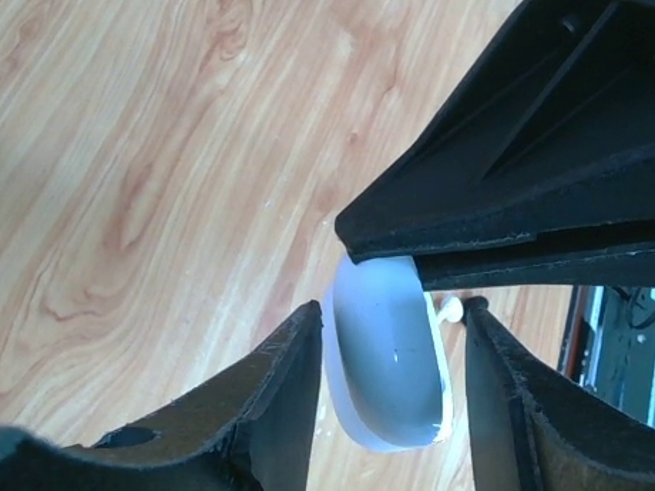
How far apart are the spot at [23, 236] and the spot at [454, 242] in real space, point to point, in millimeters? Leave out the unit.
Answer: 232
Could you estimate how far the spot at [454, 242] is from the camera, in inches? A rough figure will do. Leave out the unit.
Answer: 5
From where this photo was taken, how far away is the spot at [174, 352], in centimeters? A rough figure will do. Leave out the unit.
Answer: 33
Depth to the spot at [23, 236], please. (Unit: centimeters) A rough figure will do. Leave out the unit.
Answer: 29
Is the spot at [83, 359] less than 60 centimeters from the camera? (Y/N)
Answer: Y
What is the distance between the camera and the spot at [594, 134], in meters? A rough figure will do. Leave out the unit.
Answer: 0.12
